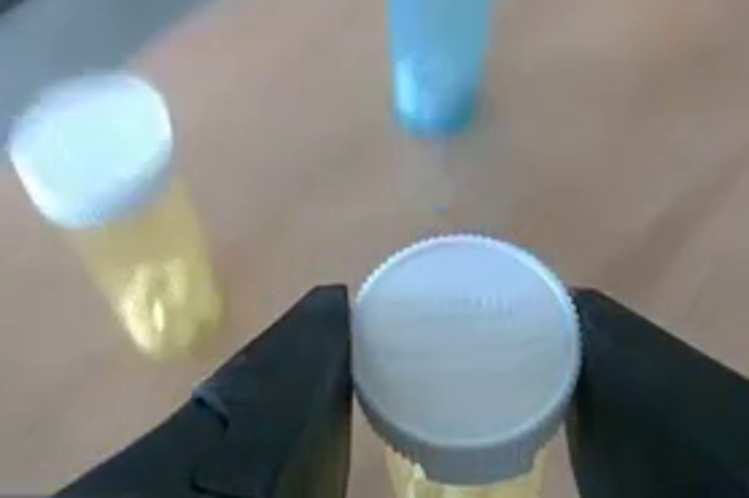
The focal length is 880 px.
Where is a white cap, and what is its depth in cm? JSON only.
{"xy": [467, 351], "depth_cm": 9.7}
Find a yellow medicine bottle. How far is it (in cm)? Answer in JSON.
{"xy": [95, 135], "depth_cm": 14.9}
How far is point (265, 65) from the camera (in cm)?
24.2
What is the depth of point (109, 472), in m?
0.062
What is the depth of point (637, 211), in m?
0.208
